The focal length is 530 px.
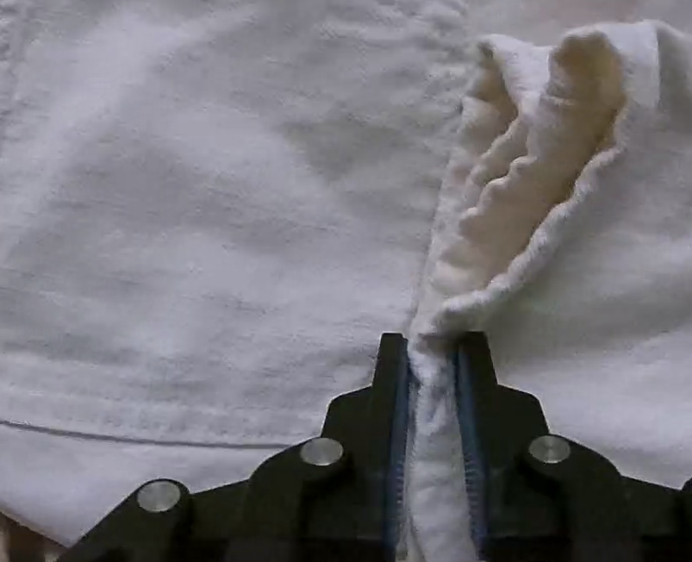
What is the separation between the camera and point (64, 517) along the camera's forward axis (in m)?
0.104

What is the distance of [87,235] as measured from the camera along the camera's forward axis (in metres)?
0.102

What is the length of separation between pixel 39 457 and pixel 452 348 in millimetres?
98

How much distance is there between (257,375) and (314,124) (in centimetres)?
5.6

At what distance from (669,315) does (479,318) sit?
0.051 m

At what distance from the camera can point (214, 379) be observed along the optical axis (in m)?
0.109

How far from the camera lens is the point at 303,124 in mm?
114

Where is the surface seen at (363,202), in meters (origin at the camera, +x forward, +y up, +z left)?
(0.116, 0.017, -0.004)

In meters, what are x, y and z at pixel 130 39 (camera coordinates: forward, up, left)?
(0.106, 0.053, 0.052)

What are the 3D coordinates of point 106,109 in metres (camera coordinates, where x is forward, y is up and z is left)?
(0.102, 0.035, 0.053)

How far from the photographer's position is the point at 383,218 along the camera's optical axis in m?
0.116

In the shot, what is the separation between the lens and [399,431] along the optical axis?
3.58 inches

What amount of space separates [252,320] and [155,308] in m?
0.021

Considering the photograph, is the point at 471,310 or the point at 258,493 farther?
the point at 471,310

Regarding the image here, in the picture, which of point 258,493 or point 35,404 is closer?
point 258,493

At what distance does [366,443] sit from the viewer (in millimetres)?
86

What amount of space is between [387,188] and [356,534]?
0.074 metres

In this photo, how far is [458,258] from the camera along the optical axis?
109 millimetres

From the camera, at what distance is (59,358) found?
103 millimetres

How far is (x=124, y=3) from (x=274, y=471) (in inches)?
4.19
